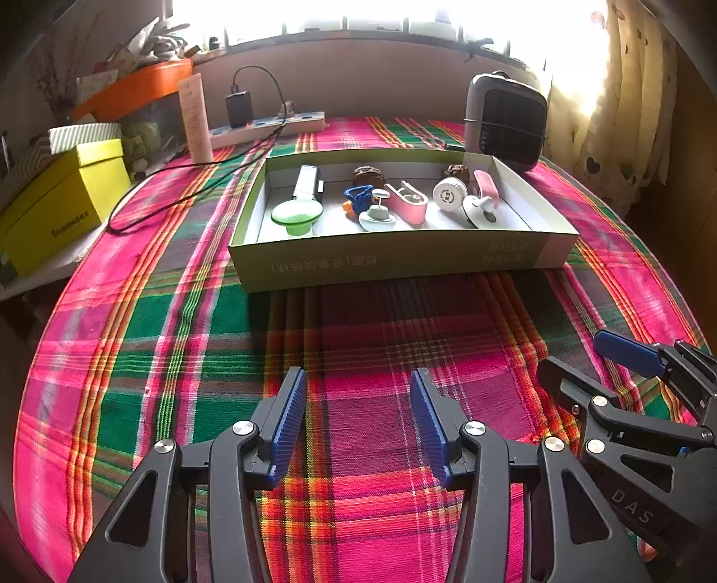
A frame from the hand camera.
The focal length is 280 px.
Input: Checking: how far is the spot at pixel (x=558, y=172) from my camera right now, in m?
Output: 0.362 meters.
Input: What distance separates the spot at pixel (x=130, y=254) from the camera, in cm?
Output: Close to 19.6 centimeters.
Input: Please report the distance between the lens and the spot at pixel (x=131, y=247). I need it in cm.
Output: It's roughly 20.3 centimeters from the lens.
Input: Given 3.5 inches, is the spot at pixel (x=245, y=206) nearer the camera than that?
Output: no
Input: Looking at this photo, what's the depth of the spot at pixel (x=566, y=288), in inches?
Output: Maybe 6.7 inches.
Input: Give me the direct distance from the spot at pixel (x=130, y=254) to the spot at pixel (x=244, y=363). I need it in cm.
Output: 19.0 centimeters or so.
